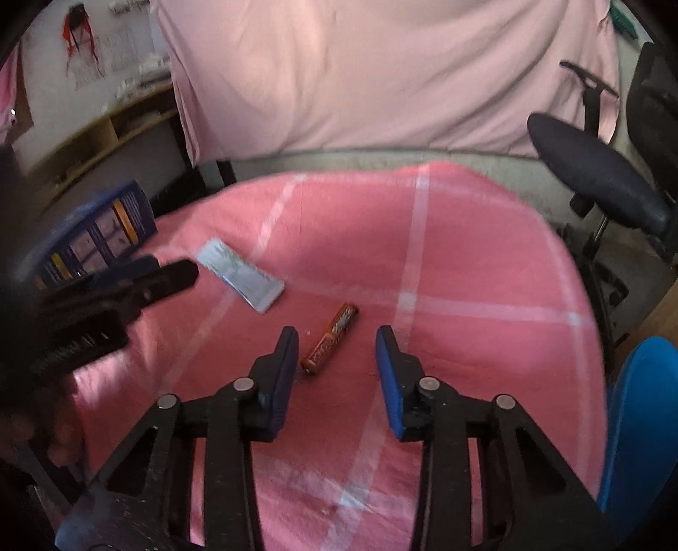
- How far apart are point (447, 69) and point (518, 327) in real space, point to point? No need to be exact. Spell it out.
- Nine hundred forty-six millimetres
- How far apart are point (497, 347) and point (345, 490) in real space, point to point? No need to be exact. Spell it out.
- Ninety millimetres
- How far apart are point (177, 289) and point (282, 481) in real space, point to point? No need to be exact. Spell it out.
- One hundred twelve millimetres
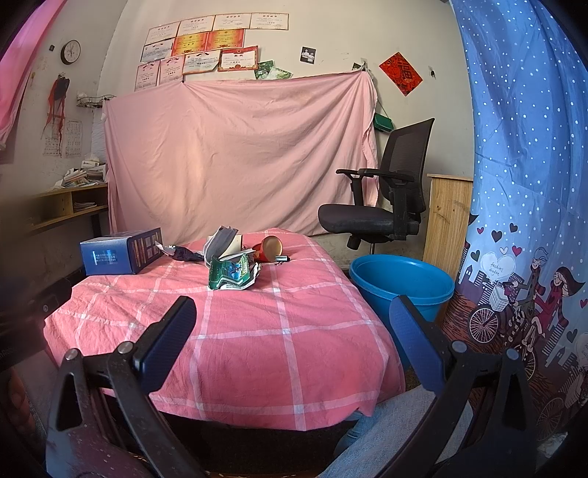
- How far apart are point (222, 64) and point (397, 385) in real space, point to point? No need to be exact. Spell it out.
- One thousand seven hundred seventy-four millimetres
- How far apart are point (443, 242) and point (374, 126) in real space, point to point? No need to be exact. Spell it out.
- Nine hundred sixty-two millimetres
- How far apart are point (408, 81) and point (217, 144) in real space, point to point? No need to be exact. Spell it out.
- One thousand five hundred eighty-five millimetres
